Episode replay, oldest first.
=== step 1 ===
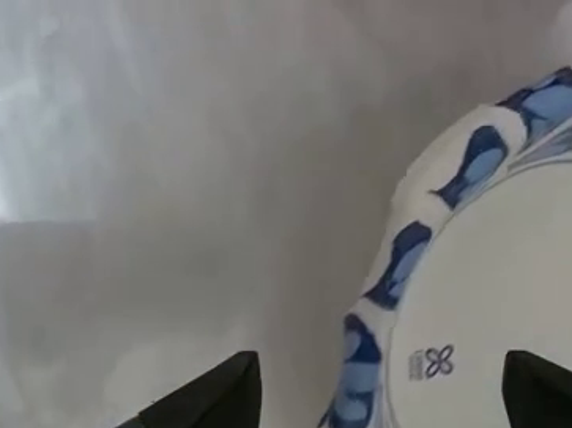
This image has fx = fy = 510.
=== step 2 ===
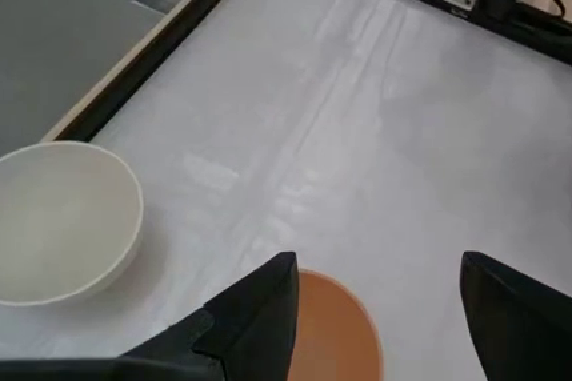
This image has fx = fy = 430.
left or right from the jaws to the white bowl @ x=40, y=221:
left
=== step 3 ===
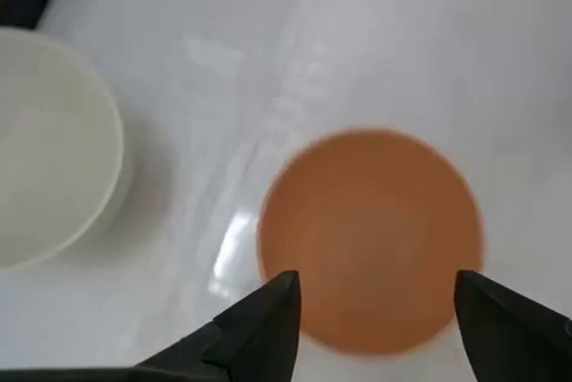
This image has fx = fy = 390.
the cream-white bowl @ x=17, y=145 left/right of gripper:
left
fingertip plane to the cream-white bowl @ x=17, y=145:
205 mm
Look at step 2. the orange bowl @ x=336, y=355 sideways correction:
left by 14 mm
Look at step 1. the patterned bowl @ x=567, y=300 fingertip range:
107 mm
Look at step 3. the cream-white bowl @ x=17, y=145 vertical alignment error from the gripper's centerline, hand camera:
up by 9 mm
